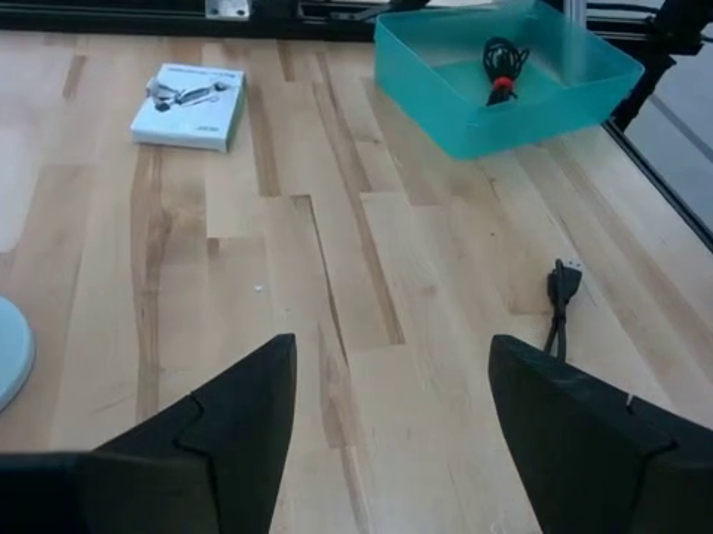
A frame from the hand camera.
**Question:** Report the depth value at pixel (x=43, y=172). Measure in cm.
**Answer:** Roughly 39.3 cm from the viewpoint.

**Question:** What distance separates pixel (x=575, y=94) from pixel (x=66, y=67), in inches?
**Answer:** That's roughly 20.7 in.

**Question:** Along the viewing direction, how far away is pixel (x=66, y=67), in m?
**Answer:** Roughly 0.491 m.

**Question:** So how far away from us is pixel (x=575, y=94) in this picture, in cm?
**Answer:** Roughly 49.7 cm.

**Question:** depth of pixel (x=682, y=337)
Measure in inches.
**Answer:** Roughly 15.0 in from the viewpoint.

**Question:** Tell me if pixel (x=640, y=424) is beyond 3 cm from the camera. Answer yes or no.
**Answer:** Yes

